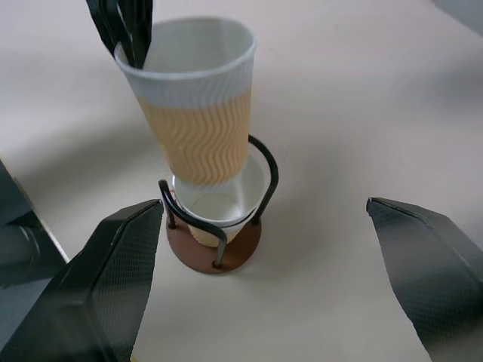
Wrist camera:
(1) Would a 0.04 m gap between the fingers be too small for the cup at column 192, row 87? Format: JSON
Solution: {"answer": true}
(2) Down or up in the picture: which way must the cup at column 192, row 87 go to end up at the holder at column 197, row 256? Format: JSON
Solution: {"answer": "down"}
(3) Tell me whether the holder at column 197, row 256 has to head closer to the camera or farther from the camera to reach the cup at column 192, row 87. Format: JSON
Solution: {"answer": "closer"}
